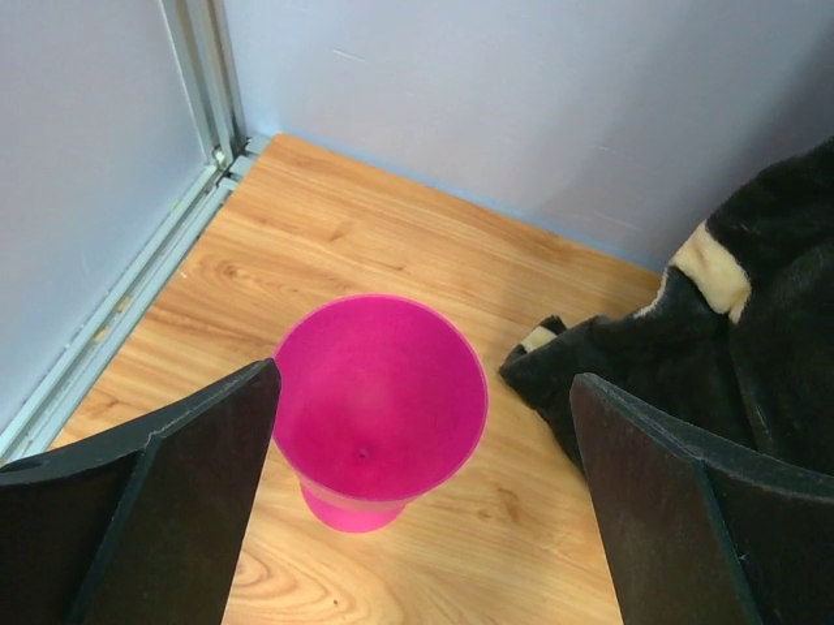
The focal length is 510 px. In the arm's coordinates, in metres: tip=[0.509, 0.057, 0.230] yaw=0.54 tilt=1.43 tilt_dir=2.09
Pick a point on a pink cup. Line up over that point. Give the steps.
Pink cup: pixel (404, 383)
Where the gripper would land: (373, 515)
Offset right in the picture ≈ 0.004 m
Offset up in the picture ≈ 0.037 m
Picture right, in the arm's axes = (cos(yaw), sin(yaw)) = (cos(0.54), sin(0.54)) = (0.858, 0.514)
Picture up, in the arm's axes = (-sin(yaw), cos(yaw)) = (-0.514, 0.858)
Move = offset right · picture right + offset up · picture up = 0.004 · (0.858, 0.514) + 0.037 · (-0.514, 0.858) = (-0.016, 0.034) m
Goal = tip + move = (0.509, 0.057) + (-0.016, 0.034) = (0.493, 0.091) m
Distance to move = √((-0.016)² + 0.034²) = 0.038 m
Lined up before the move (within 0.02 m)? 0.038 ≥ 0.02, so no
